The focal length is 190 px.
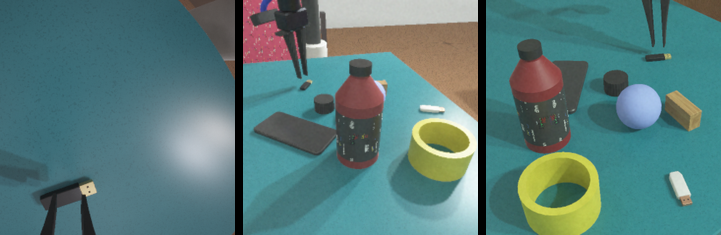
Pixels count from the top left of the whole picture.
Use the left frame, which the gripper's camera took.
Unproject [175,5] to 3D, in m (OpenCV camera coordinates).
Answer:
(0.056, -0.098, 0.145)

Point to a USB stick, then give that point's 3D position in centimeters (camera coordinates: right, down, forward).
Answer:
[68, 194], at (-3.7, 6.1, 14.0)

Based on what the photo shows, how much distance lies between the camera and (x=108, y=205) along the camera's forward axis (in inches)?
6.39

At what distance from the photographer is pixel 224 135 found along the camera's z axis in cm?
19.1

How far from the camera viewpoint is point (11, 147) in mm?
125

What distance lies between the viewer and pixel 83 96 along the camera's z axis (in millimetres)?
136

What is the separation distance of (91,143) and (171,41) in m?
0.107

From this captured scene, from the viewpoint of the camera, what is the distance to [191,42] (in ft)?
0.512

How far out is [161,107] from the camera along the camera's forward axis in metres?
0.158

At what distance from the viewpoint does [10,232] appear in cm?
13.7

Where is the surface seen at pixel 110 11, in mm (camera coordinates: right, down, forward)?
(-1, -80, 130)

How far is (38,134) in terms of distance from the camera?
13.0cm
